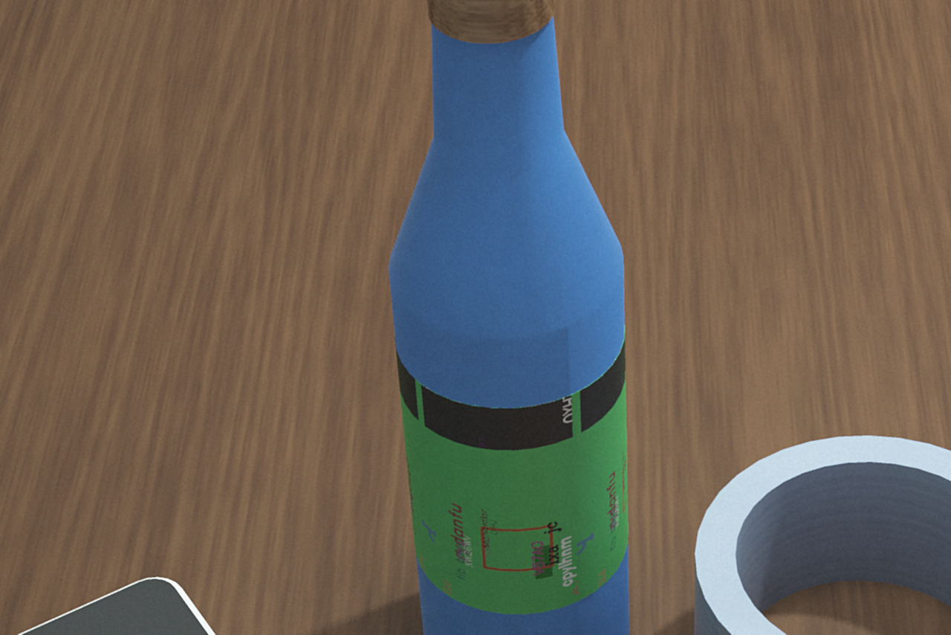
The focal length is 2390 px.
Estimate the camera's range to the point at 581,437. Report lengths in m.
0.616m
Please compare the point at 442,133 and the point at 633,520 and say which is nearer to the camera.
The point at 442,133
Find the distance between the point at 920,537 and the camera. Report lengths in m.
0.690m
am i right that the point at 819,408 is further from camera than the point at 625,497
Yes
